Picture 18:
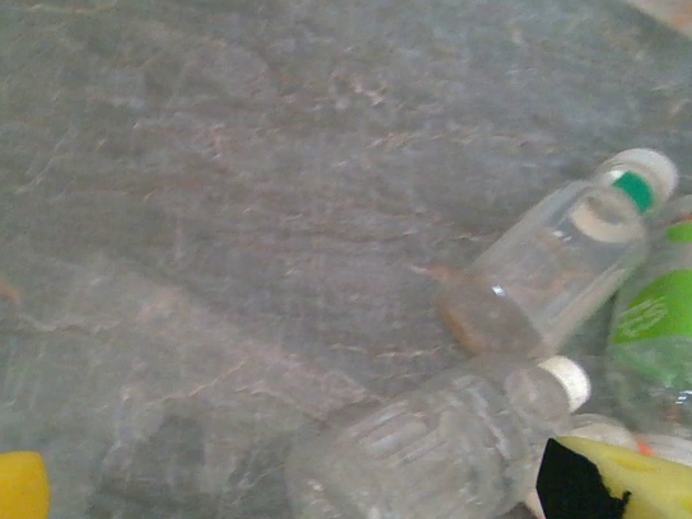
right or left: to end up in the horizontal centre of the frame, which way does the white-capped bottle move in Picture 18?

left

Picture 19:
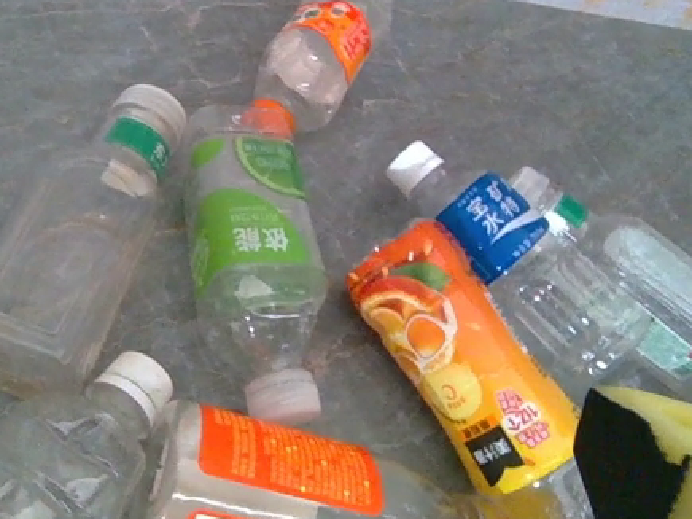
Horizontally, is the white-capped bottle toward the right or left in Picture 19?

left

